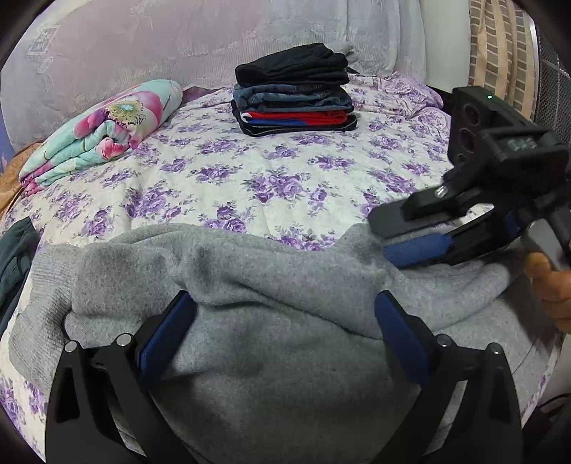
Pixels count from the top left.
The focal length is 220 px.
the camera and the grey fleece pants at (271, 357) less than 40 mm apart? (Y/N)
N.

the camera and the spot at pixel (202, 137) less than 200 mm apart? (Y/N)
N.

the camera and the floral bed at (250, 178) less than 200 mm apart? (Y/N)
N.

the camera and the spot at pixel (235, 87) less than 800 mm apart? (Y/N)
Y.

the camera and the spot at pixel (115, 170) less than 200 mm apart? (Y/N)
N.

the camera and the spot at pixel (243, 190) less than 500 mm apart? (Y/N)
Y.

